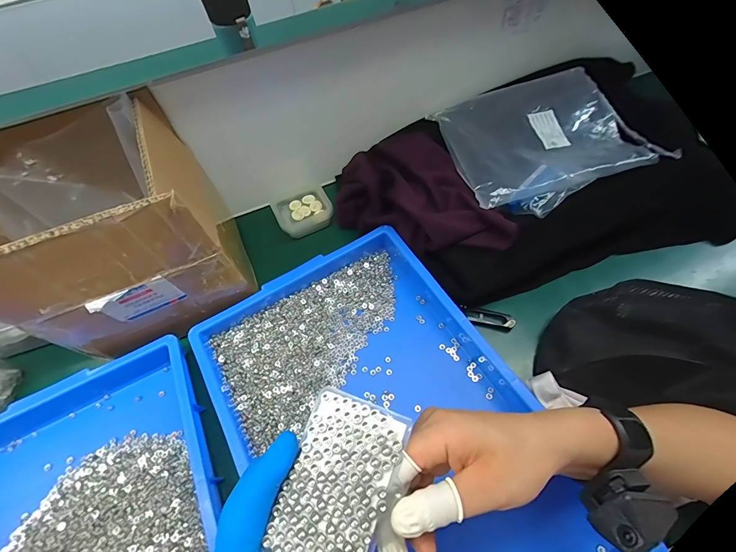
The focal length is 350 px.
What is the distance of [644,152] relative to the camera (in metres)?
0.47

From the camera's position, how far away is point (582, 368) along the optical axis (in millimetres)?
377

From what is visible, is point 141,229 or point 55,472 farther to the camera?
point 55,472

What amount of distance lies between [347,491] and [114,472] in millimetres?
329

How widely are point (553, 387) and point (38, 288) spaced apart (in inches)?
20.11

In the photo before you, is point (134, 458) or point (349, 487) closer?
point (349, 487)

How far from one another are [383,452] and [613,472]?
0.566 feet

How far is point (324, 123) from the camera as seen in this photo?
0.56 m

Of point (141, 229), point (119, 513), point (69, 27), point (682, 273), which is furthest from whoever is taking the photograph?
point (69, 27)

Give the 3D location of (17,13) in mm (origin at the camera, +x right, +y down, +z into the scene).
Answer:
(-1345, -1005, 1334)

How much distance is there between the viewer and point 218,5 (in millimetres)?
556

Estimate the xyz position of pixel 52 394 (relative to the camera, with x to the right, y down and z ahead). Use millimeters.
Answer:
(-359, 134, 396)

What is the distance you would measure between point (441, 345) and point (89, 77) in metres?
1.08

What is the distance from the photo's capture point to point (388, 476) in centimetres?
19.6

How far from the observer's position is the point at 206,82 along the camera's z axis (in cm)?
46.5

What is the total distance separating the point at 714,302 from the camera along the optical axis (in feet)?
1.30

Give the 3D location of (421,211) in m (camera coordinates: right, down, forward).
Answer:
(0.065, -0.079, 0.428)

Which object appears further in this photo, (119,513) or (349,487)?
(119,513)

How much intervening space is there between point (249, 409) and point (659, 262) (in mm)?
573

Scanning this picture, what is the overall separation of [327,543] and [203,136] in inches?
20.00

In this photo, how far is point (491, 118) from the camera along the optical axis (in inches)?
20.31

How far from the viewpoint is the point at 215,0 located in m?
0.55

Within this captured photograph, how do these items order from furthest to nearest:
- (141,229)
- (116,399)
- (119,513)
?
1. (116,399)
2. (119,513)
3. (141,229)
